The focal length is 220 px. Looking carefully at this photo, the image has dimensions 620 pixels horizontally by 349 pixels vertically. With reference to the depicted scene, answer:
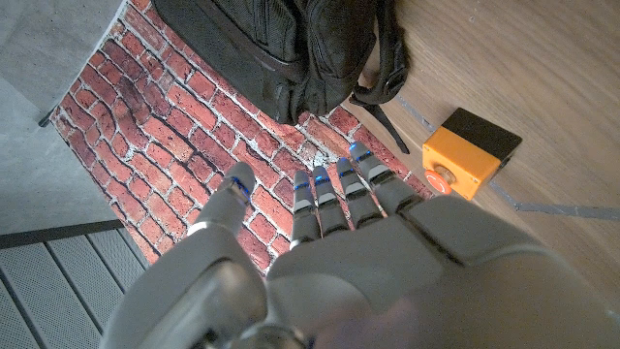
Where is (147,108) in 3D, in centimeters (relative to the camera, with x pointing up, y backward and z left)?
(23.5, -76.8, 56.1)

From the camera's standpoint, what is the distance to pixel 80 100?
2.834 ft

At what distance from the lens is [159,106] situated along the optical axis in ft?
2.44

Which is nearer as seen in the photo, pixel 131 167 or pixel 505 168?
pixel 505 168

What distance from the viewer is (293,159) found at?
0.69 m

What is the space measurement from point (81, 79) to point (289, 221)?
1.00 metres

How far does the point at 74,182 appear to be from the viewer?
1197 mm

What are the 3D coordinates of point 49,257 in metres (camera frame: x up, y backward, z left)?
(-0.396, -1.196, 1.416)

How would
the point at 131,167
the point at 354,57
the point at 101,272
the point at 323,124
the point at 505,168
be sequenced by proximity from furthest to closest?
the point at 101,272
the point at 131,167
the point at 323,124
the point at 505,168
the point at 354,57

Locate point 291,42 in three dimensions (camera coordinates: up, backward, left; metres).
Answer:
(0.127, -0.217, 0.014)

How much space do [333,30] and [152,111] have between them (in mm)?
810

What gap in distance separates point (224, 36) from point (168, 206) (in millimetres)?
638

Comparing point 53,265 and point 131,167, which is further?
point 53,265

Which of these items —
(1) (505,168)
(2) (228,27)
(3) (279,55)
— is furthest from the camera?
(1) (505,168)

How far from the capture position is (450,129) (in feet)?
0.91

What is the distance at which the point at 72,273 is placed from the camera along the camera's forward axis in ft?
4.01

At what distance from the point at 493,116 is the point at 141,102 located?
100.4 centimetres

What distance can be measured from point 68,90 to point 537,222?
4.869 feet

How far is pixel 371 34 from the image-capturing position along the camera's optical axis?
0.22 meters

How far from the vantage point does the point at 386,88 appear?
11.63 inches

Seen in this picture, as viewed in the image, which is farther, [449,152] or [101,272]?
[101,272]

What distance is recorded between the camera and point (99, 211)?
1.48 metres

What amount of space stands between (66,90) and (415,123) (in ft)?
4.25
